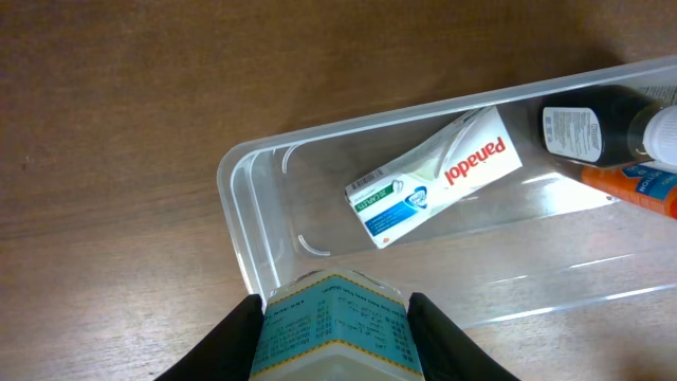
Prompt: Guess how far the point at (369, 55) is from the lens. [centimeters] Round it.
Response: around 25 cm

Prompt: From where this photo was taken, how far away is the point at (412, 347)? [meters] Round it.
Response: around 0.08 m

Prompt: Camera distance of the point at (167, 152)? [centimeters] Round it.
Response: around 27 cm

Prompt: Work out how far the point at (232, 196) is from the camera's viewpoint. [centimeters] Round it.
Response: around 18 cm

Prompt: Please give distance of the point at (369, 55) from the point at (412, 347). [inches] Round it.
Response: around 9 in

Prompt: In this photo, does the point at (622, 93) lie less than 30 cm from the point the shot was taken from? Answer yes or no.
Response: yes

